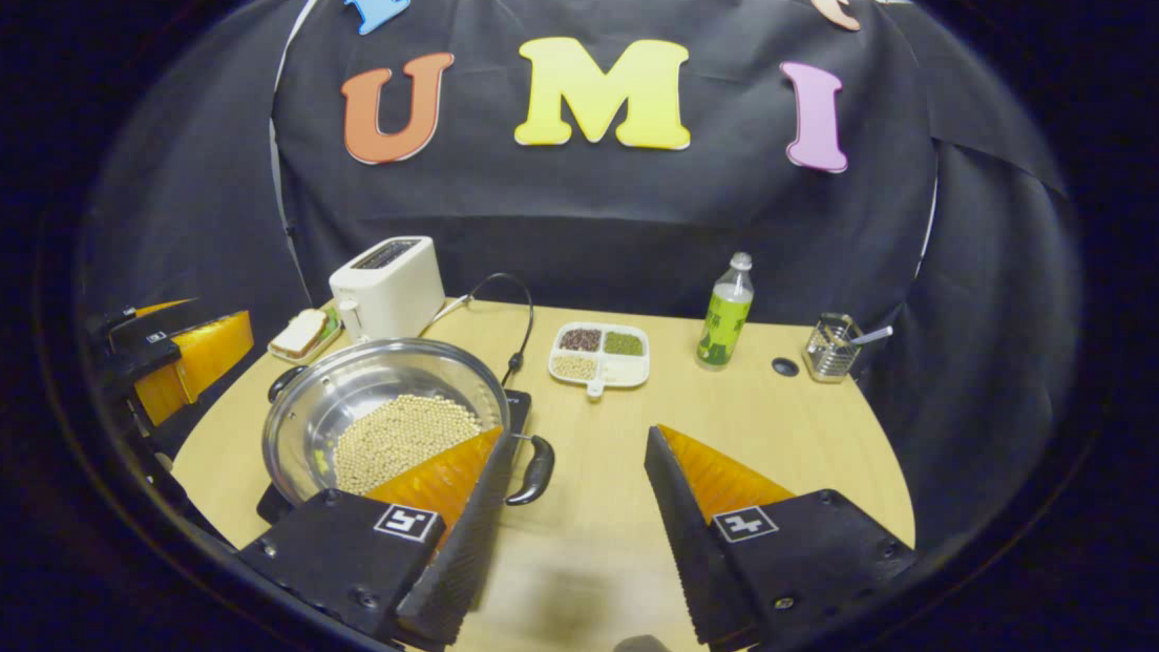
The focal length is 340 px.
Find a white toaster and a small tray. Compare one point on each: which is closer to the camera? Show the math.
White toaster: at (385, 286), depth ≈ 45.5 cm
Small tray: at (618, 370), depth ≈ 50.8 cm
Depths: 45.5 < 50.8
Closer to the camera: white toaster
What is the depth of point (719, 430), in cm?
40.8
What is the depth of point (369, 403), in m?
0.317
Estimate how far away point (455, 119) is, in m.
0.566
